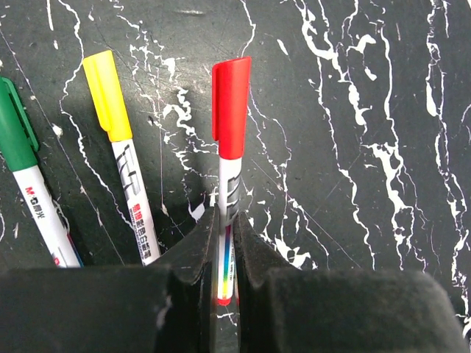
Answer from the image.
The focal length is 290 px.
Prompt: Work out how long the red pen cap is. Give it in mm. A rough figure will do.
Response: ~39 millimetres

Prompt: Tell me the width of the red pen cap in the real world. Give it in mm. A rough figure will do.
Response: ~14 millimetres

